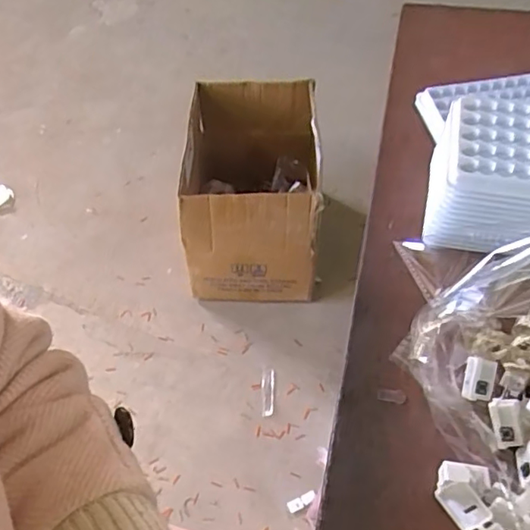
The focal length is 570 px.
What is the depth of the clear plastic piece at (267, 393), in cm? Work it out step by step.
Edges: (268, 369), (268, 417)
Physical size ≈ 10.0 cm
Size in pixels = 417 − 369 = 48 px
Depth = focal length × physical size ÷ size in pixels = 570 × 10.0 ÷ 48 = 118.8 cm
